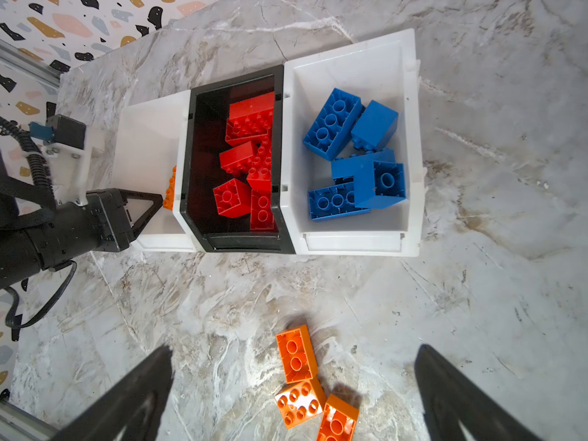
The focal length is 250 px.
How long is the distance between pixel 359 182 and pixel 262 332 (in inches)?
8.36

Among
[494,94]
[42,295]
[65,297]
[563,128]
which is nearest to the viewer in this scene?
[563,128]

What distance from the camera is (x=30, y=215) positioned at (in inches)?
9.49

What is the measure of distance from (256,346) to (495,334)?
250 mm

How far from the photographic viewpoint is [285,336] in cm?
28.1

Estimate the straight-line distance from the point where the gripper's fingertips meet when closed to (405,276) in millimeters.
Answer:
198

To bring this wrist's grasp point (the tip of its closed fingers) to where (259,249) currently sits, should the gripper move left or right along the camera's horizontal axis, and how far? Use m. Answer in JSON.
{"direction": "left", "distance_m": 0.038}

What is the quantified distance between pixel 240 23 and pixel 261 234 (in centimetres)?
34.6

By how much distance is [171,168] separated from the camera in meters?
0.38

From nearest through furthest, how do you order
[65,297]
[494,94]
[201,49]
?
[494,94], [201,49], [65,297]

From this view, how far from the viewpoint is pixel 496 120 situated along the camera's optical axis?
9.51 inches

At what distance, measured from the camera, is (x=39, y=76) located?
61.4 cm

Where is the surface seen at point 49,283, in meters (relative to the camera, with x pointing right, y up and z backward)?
(-0.512, -0.123, -0.518)

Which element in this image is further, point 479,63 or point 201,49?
point 201,49

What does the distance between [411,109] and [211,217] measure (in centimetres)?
23.3

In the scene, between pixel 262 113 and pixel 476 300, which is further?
pixel 262 113

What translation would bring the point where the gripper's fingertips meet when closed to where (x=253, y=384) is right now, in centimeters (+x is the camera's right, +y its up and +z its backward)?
(-4.9, -13.9, -21.1)

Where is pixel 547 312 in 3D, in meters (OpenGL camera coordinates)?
(0.215, -0.073, -0.210)

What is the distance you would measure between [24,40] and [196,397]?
2.584 ft

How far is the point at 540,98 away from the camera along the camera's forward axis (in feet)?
0.76

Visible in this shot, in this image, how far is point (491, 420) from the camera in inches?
2.40

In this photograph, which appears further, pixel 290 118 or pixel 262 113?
pixel 262 113

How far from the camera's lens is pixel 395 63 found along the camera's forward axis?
23.0cm

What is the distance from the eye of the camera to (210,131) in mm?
297

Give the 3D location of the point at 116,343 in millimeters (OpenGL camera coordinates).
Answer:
(-296, -192, -413)

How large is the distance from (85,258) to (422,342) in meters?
0.58

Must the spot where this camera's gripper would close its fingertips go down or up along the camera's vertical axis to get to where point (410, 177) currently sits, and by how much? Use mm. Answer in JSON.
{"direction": "up", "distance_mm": 81}
